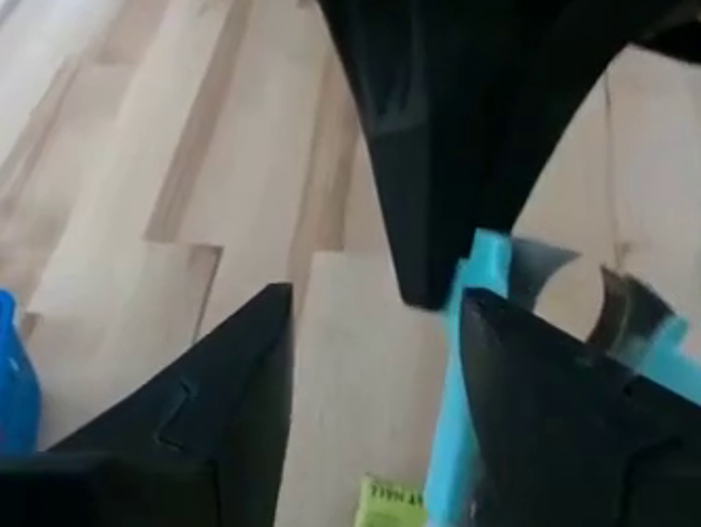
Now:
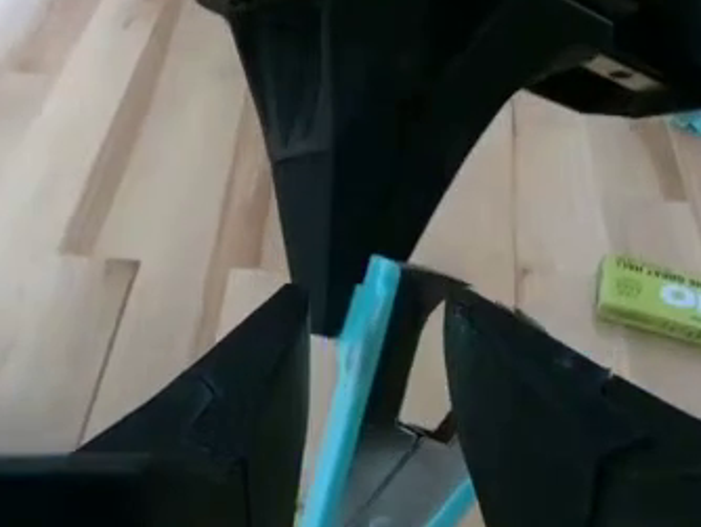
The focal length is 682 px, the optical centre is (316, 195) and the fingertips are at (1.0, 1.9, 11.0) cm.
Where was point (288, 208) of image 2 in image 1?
[386, 186]
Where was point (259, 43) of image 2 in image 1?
[350, 20]
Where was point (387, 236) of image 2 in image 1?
[487, 210]
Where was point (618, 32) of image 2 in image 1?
out of view
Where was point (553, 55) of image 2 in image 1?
[659, 14]
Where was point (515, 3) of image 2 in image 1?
out of view
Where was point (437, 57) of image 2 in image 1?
[535, 24]
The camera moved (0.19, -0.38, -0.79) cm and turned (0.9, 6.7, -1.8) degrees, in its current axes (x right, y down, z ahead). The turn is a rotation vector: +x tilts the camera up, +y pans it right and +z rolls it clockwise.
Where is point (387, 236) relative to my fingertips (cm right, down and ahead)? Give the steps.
Same point in image 1: (487, 210)
Lens distortion: small
With the camera's turn undone = (487, 210) rotated by (-0.9, -6.7, 1.8) degrees = (404, 224)
Parallax in x = 404 - 387 = 17 px
Pixels from centre = 404 - 316 = 88 px
Depth = (focal length * move right - pixels from centre * move ahead) / parallax = (682 * 0.19 - 88 * (-0.79)) / 17 = (129.58 - (-69.52)) / 17 = 199.1 / 17 = 11.7 cm
Right of the camera = (x - centre x) * depth / focal length = (387 - 316) * 11.7 / 682 = 1.2 cm
Down from the camera = (y - centre y) * depth / focal length = (236 - 195) * 11.7 / 682 = 0.7 cm
From the fingertips = (right, down, depth) - fingertips = (1.2, 0.7, 11.7) - (1.0, 1.9, 11.0) = (0.2, -1.2, 0.7) cm
Between the fingers? maybe
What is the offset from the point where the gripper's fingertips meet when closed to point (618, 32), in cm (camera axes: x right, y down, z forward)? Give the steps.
Same point in image 1: out of view, so can't triangulate
Depth ≈ 15.6 cm
Right of the camera = (x - centre x) * depth / focal length = (618 - 316) * 15.6 / 682 = 6.9 cm
Down from the camera = (y - centre y) * depth / focal length = (32 - 195) * 15.6 / 682 = -3.7 cm
From the fingertips = (right, down, depth) - fingertips = (6.9, -3.7, 15.6) - (1.0, 1.9, 11.0) = (5.9, -5.6, 4.6) cm
Between the fingers? no
